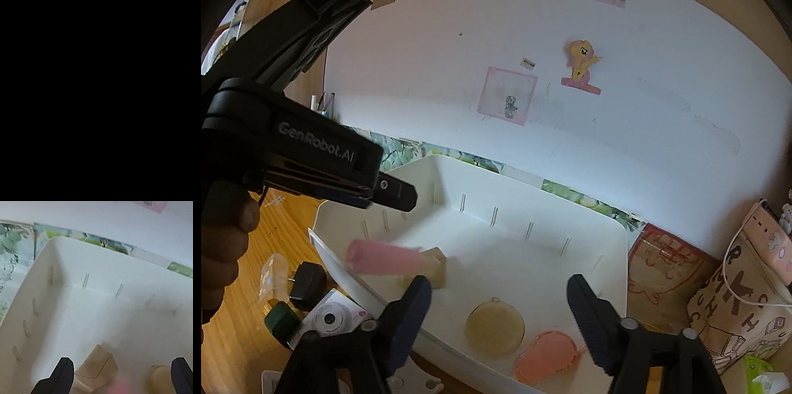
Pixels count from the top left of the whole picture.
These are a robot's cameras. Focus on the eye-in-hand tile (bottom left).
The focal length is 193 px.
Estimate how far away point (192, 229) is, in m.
0.241
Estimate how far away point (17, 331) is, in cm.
19.9
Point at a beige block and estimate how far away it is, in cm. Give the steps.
Pixel: (97, 369)
Edge pixels: (83, 362), (109, 383)
Size in pixels = √((109 - 83)² + (383 - 362)²) = 33 px
Actual size ≈ 4.0 cm
Depth = focal length · actual size / size in pixels = 193 · 4.0 / 33 = 23.4 cm
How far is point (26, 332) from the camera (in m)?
0.230
